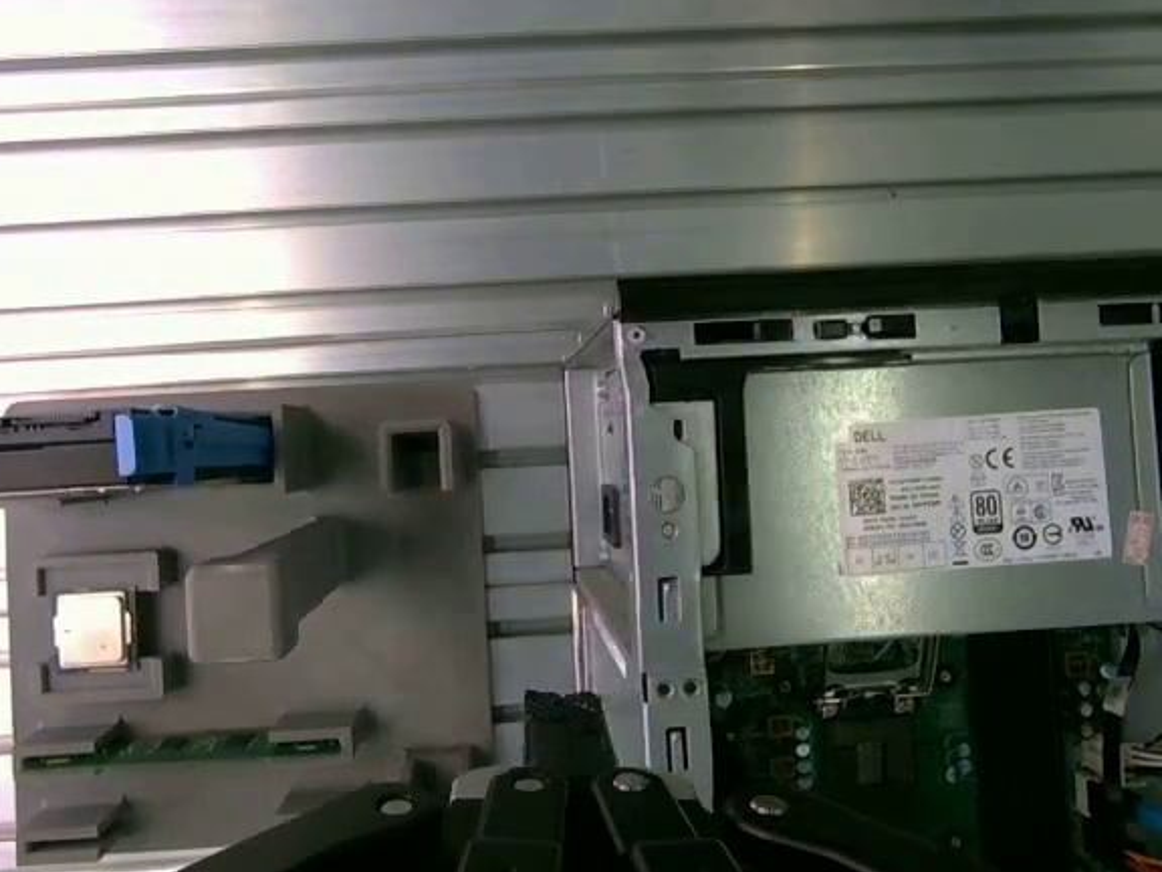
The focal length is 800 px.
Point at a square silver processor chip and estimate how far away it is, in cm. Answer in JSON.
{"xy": [93, 620], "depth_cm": 34.8}
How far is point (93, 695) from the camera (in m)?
0.349
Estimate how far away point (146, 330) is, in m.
0.372
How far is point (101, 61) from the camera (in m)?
0.376
